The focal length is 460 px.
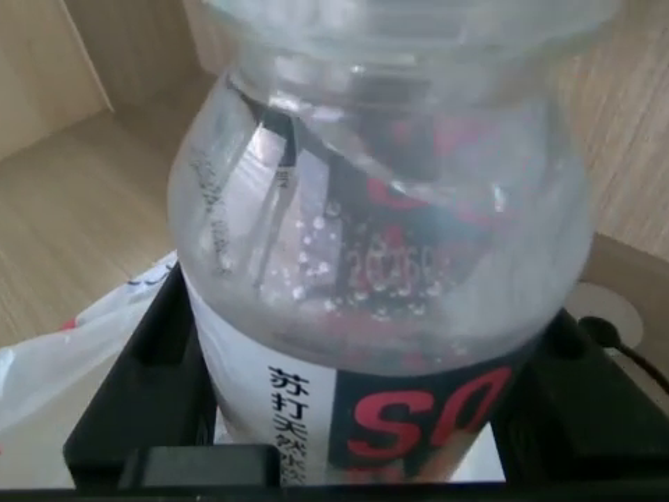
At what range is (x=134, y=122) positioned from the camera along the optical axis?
60.4cm

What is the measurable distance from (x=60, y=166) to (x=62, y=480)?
1.373 feet

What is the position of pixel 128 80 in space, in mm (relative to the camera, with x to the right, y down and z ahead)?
(-271, -226, 579)

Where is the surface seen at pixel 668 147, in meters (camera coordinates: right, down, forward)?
(0.221, -0.069, 0.320)

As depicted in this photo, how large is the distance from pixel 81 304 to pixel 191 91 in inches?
15.68

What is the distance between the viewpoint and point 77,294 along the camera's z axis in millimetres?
375

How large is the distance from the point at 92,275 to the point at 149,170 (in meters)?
0.169

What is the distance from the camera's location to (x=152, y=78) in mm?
601

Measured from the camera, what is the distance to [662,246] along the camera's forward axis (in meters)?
0.357

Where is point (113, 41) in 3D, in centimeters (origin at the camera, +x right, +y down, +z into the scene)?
(-27.5, -26.2, 54.3)

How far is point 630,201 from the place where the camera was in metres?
0.355

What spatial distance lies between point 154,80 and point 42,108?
0.479 feet

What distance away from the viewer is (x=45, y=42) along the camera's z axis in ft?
1.647

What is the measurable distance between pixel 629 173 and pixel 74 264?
0.461 m

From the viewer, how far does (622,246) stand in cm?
37.9

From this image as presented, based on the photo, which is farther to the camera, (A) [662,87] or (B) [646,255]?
(B) [646,255]

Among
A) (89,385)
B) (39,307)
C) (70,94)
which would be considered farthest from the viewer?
(70,94)

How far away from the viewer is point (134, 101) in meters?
0.597

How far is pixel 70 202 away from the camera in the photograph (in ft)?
1.559

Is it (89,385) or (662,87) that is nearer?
(89,385)

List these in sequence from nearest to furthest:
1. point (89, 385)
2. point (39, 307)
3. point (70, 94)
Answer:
point (89, 385) < point (39, 307) < point (70, 94)

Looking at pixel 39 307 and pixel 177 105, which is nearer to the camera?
pixel 39 307

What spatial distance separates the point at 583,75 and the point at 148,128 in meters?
0.498
